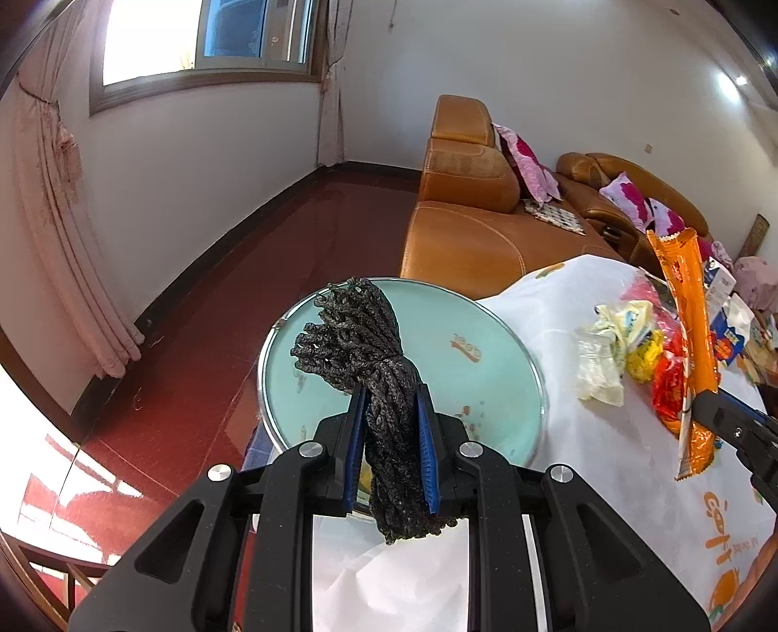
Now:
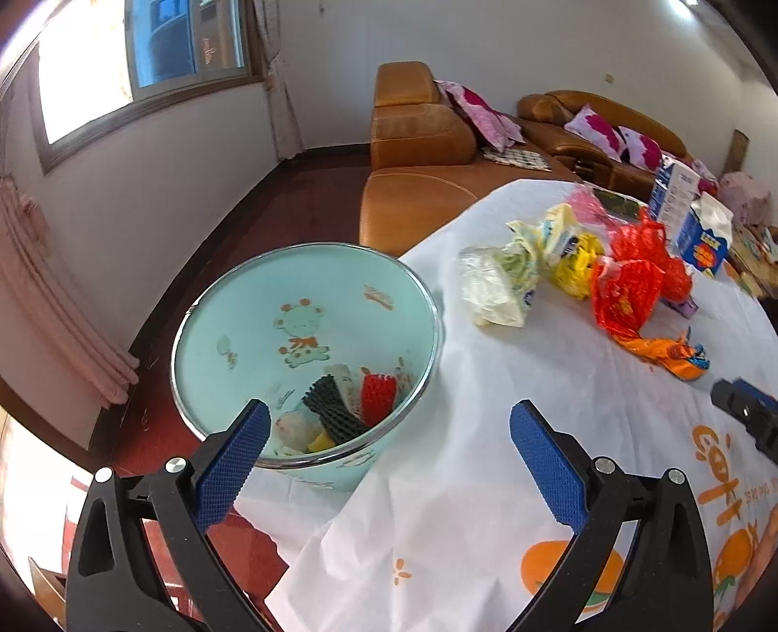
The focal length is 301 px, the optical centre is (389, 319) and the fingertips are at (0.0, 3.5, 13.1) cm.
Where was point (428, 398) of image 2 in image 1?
[540, 455]
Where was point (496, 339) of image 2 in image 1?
[592, 412]
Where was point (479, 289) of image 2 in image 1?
[595, 371]
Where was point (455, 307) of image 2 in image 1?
[559, 378]
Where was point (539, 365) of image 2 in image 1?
[619, 438]
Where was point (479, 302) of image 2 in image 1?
[594, 382]
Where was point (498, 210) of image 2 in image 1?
[576, 284]
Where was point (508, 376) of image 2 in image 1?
[602, 446]
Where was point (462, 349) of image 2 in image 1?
[567, 417]
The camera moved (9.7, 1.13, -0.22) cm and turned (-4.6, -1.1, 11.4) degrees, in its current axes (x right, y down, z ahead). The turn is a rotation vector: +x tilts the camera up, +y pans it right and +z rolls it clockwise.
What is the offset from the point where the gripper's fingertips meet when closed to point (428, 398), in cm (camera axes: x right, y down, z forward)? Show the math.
In image 1: (540, 455)
Lens distortion: too large to triangulate
Estimated depth ≈ 18.5 cm
Right of the camera ≈ 2.5 cm
Down from the camera ≈ 5.0 cm
From the fingertips = (right, down, depth) - fingertips = (2.5, 5.0, 18.5) - (0.0, 3.5, 13.1) = (2.5, 1.5, 5.4) cm
If I closed now, would that point be between the fingertips? no
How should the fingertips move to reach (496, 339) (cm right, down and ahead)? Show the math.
In image 1: (592, 412)
Lens distortion: too large to triangulate
Estimated depth ≈ 18.3 cm
Right of the camera ≈ 6.8 cm
Down from the camera ≈ 1.3 cm
From the fingertips = (right, down, depth) - fingertips = (6.8, 1.3, 18.3) - (0.0, 3.5, 13.1) = (6.8, -2.2, 5.2) cm
If I closed now, would that point be between the fingertips? no
